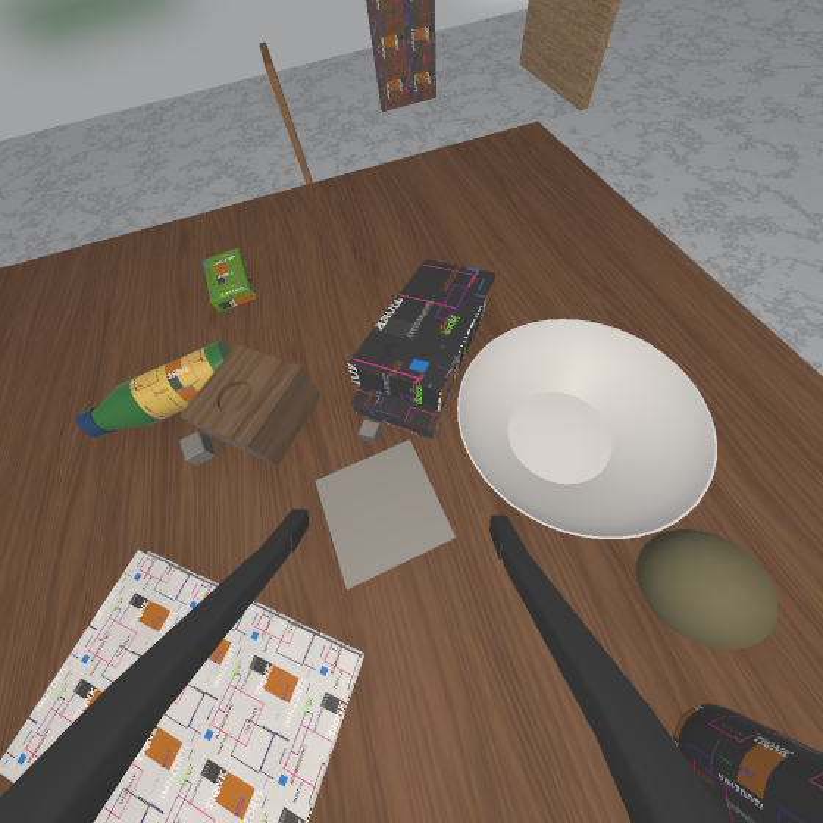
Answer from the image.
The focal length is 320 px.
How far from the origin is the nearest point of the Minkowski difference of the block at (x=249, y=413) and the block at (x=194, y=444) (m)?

~0.007 m.

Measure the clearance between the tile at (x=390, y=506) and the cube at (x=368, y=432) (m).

~0.012 m.

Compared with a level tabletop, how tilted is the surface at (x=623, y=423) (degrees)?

~39°.

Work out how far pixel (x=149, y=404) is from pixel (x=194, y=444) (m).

~0.064 m.

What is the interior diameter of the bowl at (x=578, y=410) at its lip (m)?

~0.197 m.

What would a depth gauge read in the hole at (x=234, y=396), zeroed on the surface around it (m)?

~0.005 m.

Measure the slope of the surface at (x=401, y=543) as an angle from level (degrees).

~0°.

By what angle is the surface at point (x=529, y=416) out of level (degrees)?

~0°.

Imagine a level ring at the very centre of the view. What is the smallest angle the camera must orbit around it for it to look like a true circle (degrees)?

~27°.

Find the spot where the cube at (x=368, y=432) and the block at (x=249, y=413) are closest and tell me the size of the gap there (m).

~0.066 m.

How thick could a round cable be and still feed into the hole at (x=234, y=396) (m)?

~0.034 m.

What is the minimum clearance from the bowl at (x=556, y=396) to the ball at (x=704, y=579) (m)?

~0.009 m.

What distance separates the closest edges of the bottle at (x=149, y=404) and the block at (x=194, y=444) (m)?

~0.038 m.

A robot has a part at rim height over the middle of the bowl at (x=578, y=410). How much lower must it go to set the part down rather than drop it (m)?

~0.052 m.

